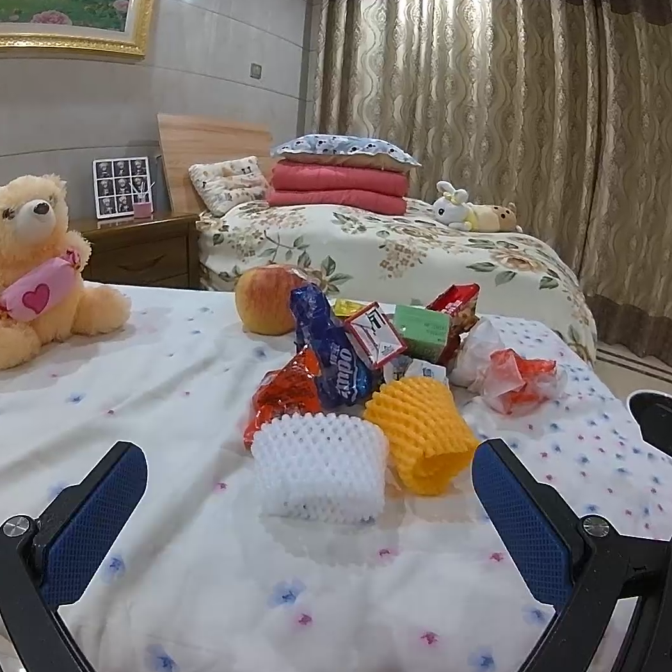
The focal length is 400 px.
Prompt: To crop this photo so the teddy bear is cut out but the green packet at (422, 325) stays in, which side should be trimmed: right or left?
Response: Left.

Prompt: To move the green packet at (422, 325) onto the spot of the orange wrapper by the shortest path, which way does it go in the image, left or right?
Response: Left.

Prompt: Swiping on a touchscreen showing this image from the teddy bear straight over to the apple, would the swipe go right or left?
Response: Right.

